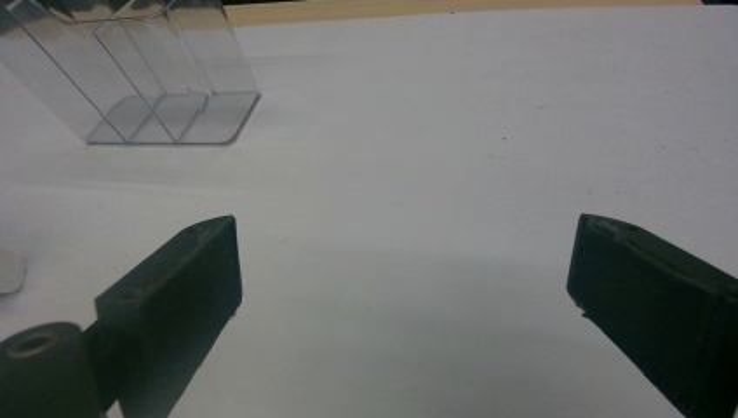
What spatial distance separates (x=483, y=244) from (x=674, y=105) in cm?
14.5

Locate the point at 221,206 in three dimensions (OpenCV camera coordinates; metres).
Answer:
(-0.084, -0.001, 0.217)

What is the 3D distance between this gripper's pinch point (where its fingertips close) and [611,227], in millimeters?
54

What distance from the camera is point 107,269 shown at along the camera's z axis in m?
0.20

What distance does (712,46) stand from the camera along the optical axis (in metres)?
0.24

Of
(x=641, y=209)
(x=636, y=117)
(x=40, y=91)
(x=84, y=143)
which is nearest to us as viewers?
(x=641, y=209)

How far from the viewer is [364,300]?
168 mm

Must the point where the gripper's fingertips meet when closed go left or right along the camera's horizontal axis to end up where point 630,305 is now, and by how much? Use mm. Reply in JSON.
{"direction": "right", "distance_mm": 44}

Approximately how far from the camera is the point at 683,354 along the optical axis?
0.07m

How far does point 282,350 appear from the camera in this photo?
15.9 centimetres

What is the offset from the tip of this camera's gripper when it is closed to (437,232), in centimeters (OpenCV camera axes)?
(2.5, 0.5, 7.1)

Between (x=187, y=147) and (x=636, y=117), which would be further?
(x=187, y=147)

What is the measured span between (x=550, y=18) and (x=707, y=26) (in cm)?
9.6

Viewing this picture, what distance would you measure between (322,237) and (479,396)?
10.0 cm

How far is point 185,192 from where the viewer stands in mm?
230

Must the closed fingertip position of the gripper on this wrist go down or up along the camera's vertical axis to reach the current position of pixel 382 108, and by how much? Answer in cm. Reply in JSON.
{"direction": "up", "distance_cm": 7.2}

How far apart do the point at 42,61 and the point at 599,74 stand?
0.34 meters

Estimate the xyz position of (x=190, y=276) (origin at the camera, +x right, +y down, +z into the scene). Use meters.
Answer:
(-0.033, 0.013, 0.071)

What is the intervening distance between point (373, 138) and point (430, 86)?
0.06 meters

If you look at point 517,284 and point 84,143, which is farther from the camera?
point 84,143

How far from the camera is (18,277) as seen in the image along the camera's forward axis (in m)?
0.21

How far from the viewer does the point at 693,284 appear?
0.203 feet

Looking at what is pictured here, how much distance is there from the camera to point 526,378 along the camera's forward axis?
13.8 centimetres

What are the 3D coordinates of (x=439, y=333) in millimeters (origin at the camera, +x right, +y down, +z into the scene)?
(29, 51, 154)

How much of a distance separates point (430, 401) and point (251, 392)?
71 millimetres

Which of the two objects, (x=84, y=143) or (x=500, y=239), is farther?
(x=84, y=143)

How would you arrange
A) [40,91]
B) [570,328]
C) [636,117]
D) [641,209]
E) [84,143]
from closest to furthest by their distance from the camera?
[570,328]
[641,209]
[636,117]
[40,91]
[84,143]
